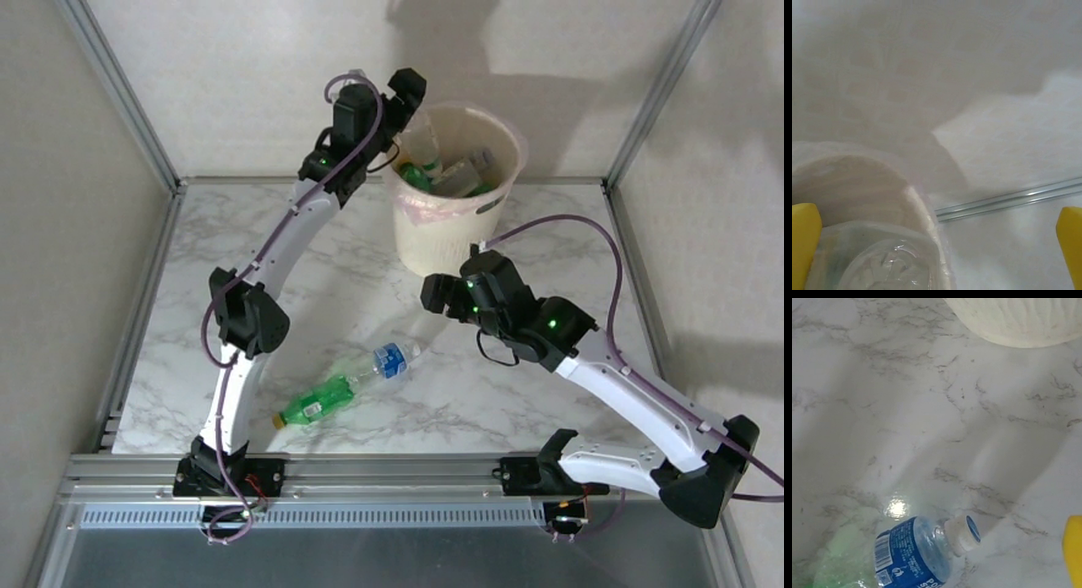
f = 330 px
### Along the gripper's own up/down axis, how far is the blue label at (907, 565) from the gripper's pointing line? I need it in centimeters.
Shift 16.5 centimeters down to line up.

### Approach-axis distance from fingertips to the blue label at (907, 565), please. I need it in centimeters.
The blue label at (907, 565): 12.3 centimeters.

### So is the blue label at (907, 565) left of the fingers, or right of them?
Pretty sure it's left.

